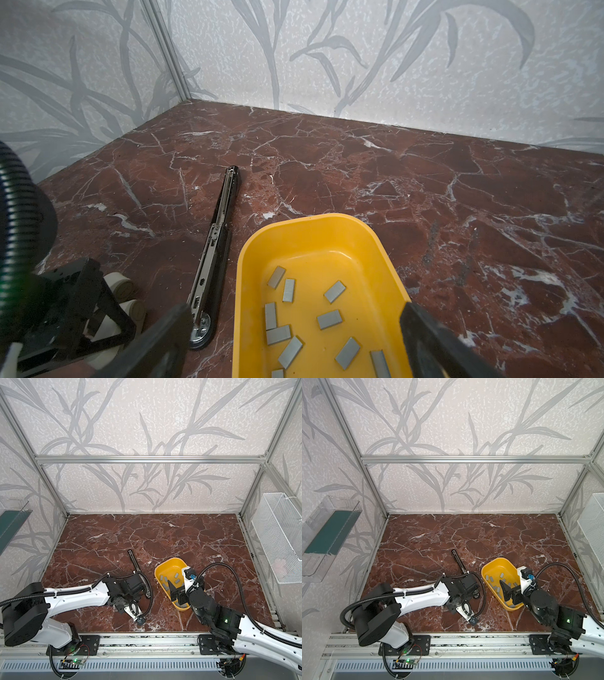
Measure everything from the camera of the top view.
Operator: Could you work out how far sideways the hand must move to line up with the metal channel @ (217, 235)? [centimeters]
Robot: 11.1 to the left
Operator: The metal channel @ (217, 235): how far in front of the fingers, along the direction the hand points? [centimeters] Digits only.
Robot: 19.4
